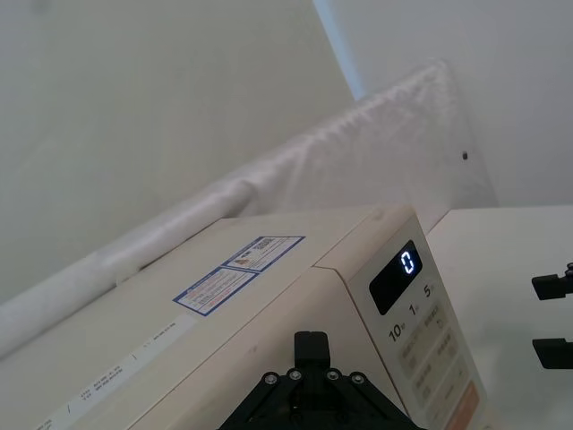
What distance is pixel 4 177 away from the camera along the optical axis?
1.410 feet

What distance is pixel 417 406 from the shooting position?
0.23 m

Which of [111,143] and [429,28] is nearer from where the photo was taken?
[111,143]

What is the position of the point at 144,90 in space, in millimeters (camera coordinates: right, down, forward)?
(-221, -190, 538)

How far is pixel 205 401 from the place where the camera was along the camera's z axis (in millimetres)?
144

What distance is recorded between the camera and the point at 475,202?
2.653 ft

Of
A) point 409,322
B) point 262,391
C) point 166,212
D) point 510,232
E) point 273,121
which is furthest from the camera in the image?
point 273,121

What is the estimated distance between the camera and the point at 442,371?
0.803 ft

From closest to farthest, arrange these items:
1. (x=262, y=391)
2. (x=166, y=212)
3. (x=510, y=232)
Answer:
(x=262, y=391) < (x=166, y=212) < (x=510, y=232)

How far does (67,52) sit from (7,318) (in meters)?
0.35

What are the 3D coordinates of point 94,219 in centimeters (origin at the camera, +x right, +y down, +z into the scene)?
(-27.0, 0.6, 48.7)

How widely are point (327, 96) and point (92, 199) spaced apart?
52.6 cm

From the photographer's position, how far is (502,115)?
73.8 cm

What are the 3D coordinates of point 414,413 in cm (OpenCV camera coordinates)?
(7.9, 12.6, 22.3)

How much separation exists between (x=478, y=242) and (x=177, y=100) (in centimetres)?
55.7

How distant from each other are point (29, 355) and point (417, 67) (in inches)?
31.80

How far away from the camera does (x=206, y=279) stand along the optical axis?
0.885 feet

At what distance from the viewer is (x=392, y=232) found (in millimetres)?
221

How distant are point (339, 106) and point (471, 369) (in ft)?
2.16

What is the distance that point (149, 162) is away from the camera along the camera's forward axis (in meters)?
0.54

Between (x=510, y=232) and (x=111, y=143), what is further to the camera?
(x=510, y=232)

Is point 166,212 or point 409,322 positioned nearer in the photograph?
point 409,322

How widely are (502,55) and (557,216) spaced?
13.22 inches
